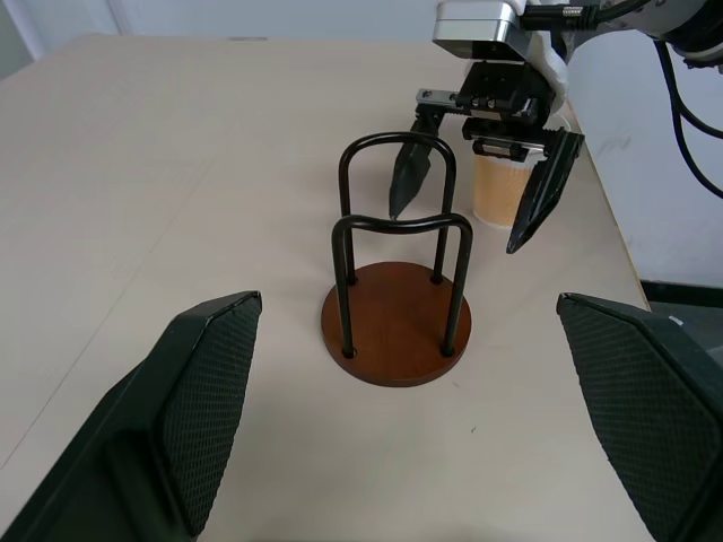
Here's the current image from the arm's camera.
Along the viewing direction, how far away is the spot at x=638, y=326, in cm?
About 7.6 centimetres from the camera.
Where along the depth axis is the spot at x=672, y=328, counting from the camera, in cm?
7.4 centimetres, roughly.
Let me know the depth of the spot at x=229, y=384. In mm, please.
It's about 84 millimetres away.
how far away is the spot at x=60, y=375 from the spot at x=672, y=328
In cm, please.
About 34.2 centimetres, straight-line.
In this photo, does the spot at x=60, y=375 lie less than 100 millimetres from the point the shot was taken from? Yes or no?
No.
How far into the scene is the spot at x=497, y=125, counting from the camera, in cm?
27.6 centimetres.
